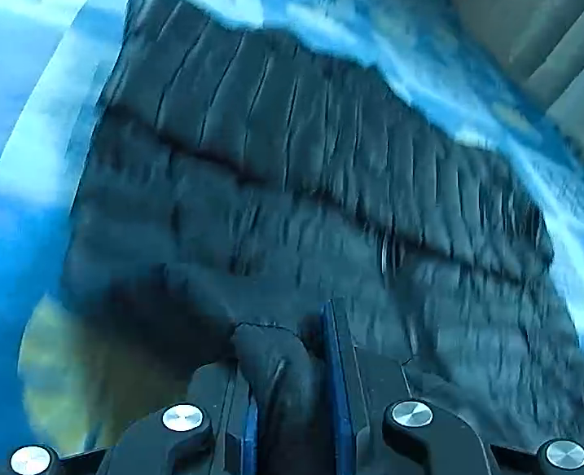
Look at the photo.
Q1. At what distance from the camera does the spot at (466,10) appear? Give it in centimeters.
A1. 154.0 cm

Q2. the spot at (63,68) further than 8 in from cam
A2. yep

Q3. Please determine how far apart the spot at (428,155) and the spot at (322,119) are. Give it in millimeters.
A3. 138 mm

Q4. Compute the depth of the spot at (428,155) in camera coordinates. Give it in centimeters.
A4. 52.6 cm

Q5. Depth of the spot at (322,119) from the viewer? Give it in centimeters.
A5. 46.4 cm

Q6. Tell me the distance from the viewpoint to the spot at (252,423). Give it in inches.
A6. 3.3 in

